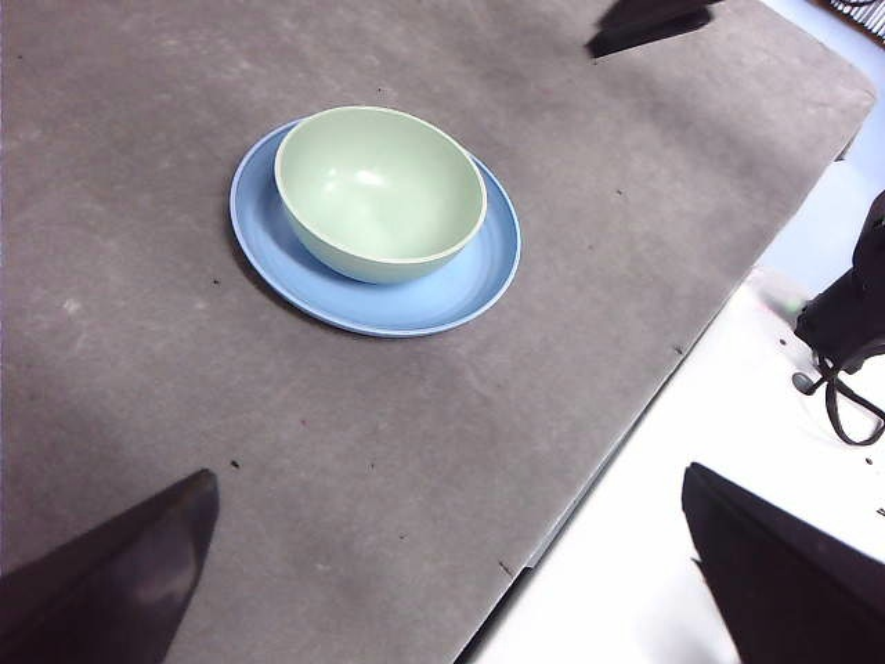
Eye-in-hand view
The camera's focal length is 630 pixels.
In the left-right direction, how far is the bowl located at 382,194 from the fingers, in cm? 5.4 to the left
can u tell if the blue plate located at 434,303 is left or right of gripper left
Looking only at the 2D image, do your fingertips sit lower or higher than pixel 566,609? higher
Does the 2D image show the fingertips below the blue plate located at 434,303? yes
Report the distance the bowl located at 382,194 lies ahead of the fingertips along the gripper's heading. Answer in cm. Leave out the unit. 37.3
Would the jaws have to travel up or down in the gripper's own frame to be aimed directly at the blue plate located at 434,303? down
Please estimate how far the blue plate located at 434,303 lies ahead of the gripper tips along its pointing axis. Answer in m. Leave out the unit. 0.300
